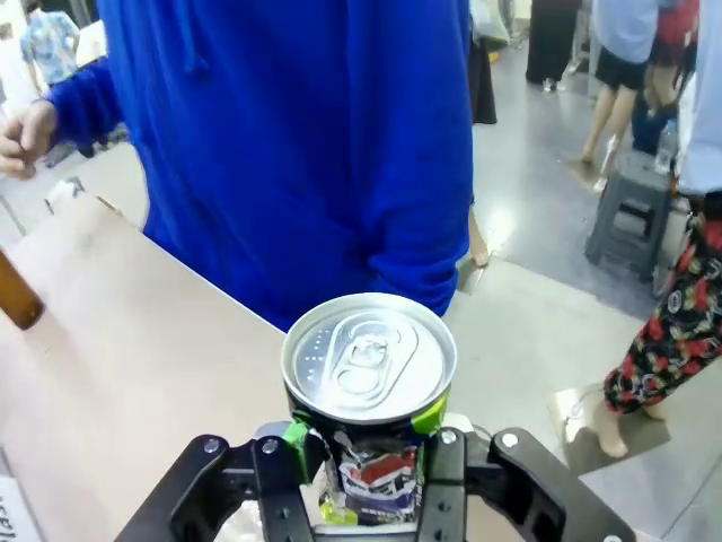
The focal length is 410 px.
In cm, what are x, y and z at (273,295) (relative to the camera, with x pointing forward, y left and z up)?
(44.9, 9.8, -1.8)

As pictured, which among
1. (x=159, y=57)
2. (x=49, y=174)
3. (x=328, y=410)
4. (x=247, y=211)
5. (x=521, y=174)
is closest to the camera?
(x=328, y=410)

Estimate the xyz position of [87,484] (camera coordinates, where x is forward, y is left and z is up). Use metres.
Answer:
(0.258, 0.233, -0.175)

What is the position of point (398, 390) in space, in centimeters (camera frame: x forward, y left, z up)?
(10.7, -1.0, -3.0)

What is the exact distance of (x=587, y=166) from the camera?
2.045 meters

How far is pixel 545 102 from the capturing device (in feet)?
8.943

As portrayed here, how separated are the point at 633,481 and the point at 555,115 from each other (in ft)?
8.204

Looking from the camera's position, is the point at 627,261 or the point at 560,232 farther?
the point at 560,232

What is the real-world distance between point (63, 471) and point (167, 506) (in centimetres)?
32.1

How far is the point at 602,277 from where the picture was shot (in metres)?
1.462

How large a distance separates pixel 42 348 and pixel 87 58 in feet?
14.694

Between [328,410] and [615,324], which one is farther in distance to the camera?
[615,324]

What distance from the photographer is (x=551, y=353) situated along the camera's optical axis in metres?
1.268

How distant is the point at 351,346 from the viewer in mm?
118

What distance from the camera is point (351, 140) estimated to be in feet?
1.090

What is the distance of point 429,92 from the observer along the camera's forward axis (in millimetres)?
291

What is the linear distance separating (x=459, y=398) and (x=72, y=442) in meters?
1.123

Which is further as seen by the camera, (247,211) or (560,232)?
(560,232)

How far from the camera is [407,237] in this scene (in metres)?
0.377

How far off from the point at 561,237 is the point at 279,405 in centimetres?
169.3

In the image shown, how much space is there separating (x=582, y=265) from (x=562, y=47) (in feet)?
7.786

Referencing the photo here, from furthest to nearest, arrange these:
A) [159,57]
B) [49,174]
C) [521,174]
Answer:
[49,174], [521,174], [159,57]

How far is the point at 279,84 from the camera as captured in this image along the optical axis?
0.296m
